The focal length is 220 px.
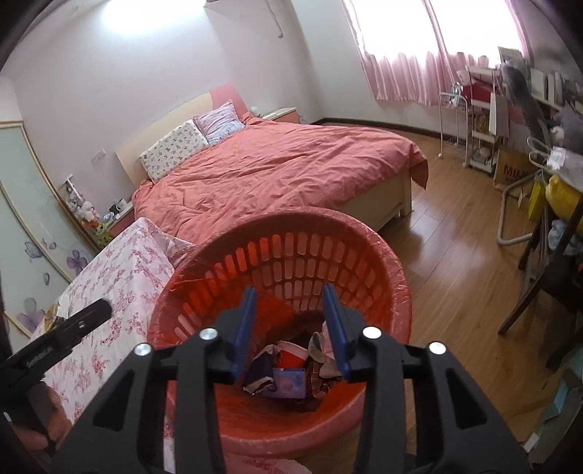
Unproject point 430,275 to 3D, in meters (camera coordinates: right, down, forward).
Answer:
(0.652, 0.173, 0.888)

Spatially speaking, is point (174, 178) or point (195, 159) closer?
point (174, 178)

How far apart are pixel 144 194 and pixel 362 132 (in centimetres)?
181.6

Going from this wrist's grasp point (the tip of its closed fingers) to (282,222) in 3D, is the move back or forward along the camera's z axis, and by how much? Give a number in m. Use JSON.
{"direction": "forward", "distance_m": 0.164}

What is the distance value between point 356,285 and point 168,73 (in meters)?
2.69

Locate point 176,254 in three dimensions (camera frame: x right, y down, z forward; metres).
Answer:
(-0.358, 0.051, 0.642)

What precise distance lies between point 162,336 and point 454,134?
2.35 m

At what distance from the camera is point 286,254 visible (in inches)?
12.92

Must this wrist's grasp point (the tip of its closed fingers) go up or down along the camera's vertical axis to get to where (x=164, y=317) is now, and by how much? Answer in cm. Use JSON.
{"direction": "down", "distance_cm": 6.0}

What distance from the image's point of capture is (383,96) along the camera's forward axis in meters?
1.89

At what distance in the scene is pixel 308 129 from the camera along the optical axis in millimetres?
1374

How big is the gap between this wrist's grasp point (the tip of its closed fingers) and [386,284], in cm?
9.6

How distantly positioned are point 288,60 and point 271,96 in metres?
0.61

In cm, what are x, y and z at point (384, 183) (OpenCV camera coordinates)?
(43.2, -25.2, 94.4)

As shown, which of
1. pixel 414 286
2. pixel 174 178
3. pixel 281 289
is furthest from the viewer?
pixel 174 178

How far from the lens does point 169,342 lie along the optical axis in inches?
8.42

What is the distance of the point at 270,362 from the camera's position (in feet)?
1.03

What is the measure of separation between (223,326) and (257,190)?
0.83 metres

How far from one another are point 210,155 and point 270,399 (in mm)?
1860

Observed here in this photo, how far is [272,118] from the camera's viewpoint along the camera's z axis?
7.108ft

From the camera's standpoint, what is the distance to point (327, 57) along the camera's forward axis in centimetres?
208.7

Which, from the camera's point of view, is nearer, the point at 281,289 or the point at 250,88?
the point at 281,289

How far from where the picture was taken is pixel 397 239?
1101 mm

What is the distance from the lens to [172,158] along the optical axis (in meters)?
1.87

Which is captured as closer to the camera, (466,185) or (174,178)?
(466,185)

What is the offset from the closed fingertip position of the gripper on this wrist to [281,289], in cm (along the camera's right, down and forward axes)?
(-1.6, 4.9, 24.3)

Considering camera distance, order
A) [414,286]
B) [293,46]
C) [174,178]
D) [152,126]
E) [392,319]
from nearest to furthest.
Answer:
[392,319] < [414,286] < [174,178] < [152,126] < [293,46]
